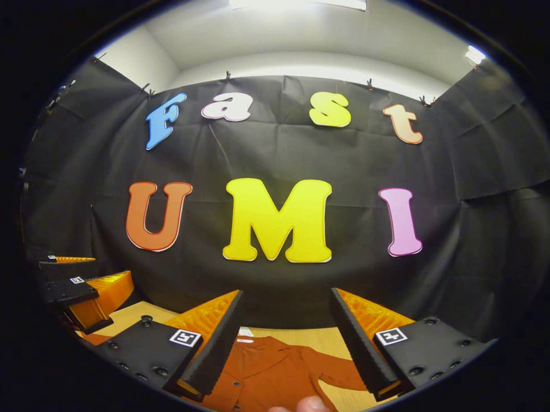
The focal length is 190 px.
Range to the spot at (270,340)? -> That's 45.9cm.
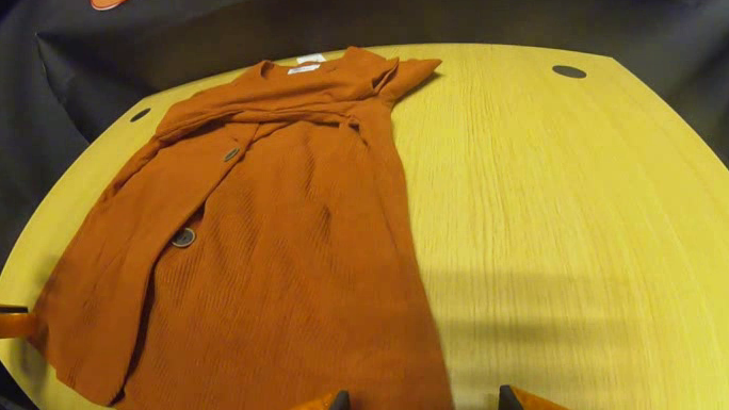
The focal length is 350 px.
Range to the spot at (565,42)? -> That's 49.2cm.
